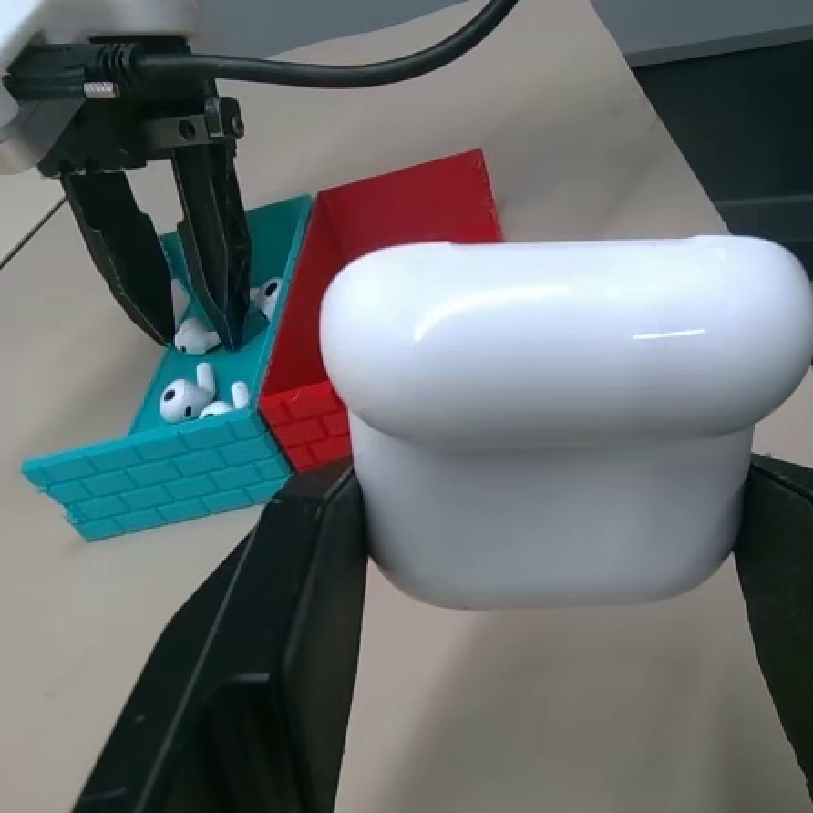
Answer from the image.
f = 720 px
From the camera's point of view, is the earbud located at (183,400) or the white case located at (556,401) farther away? The earbud.
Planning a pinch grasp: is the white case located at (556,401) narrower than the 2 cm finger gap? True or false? False.
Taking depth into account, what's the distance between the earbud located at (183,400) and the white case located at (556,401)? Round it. ~20 cm.
